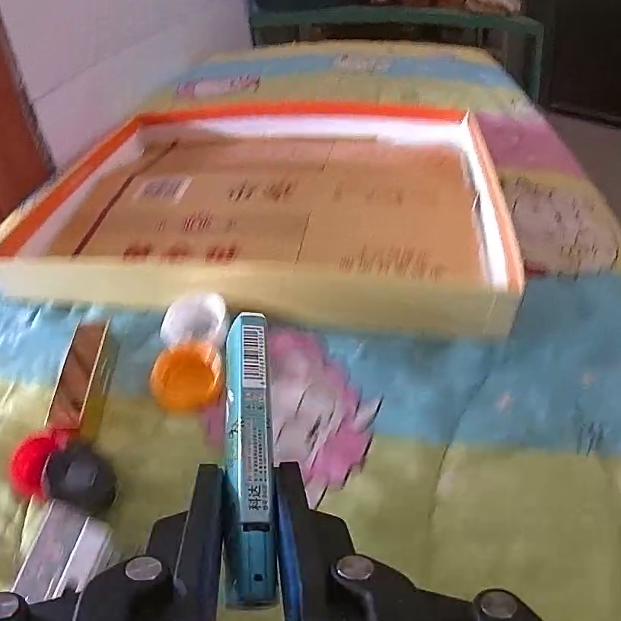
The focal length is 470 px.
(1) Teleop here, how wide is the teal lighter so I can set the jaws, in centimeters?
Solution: roughly 1.3 cm
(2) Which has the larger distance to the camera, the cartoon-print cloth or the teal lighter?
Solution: the cartoon-print cloth
